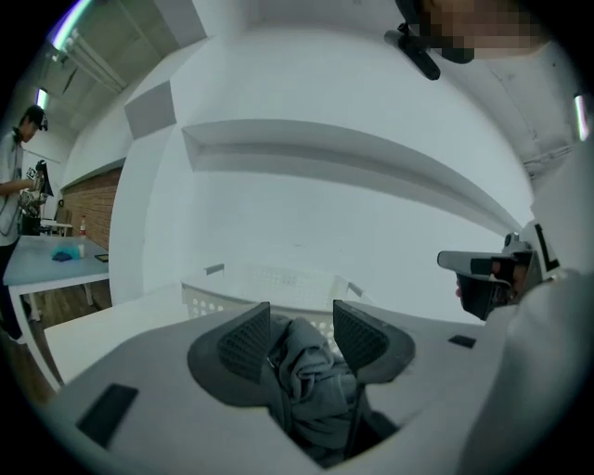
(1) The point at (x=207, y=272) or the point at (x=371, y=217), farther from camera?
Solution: The point at (x=371, y=217)
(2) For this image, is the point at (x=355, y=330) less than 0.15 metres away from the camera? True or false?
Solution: True
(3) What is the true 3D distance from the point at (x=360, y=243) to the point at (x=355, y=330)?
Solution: 0.550 metres
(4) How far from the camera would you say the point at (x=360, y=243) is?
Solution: 0.566 metres
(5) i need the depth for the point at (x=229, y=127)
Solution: 0.443 metres
